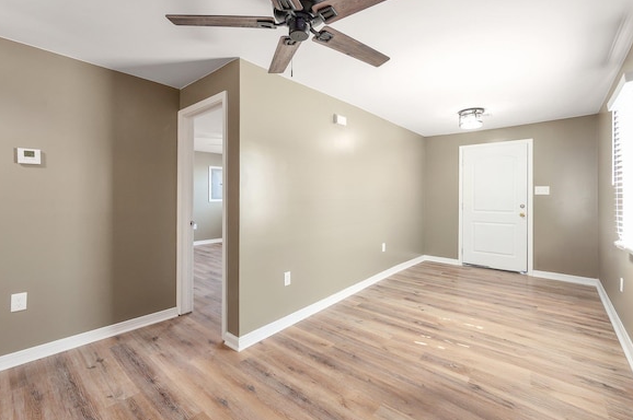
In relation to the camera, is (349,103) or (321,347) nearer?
(321,347)

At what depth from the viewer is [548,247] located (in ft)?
14.7

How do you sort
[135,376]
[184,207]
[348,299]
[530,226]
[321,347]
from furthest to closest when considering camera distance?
[530,226] > [348,299] > [184,207] > [321,347] > [135,376]

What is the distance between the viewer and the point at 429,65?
2532mm

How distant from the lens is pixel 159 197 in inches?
113

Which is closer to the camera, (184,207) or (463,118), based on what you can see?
(184,207)

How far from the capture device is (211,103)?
8.56 feet

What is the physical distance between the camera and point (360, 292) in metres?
3.80

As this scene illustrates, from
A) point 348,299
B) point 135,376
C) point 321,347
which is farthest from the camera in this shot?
point 348,299

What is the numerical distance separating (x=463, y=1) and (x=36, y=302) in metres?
3.61

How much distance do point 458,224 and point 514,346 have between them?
3.04m

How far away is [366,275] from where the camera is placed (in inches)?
158

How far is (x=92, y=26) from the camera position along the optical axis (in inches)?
74.2

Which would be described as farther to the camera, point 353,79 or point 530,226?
point 530,226

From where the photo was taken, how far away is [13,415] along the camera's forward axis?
5.40 feet

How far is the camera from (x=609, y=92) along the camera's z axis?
3148 millimetres

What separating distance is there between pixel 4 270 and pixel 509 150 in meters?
6.19

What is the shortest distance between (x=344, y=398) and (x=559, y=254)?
4.30 metres

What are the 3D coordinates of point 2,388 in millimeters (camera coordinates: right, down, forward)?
(-2033, 1157, 1855)

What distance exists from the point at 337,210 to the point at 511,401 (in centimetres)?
222

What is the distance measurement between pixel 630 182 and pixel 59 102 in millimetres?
4350

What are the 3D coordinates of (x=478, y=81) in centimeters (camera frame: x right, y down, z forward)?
(161, -129, 292)

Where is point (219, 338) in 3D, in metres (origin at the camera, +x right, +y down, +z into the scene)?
(-0.87, 1.14, 2.58)
